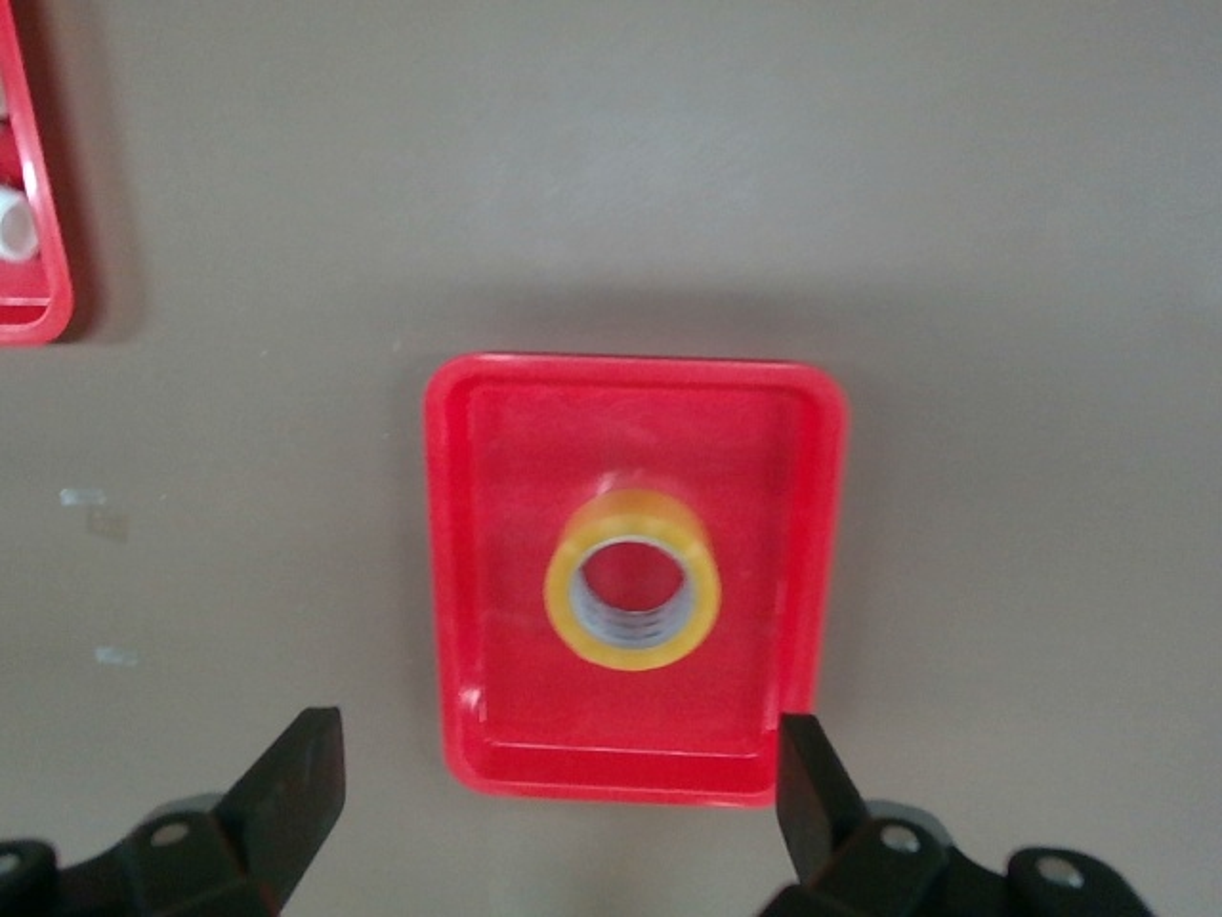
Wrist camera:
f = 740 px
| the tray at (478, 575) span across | 270 millimetres |
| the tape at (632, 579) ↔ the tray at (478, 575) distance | 111 millimetres |
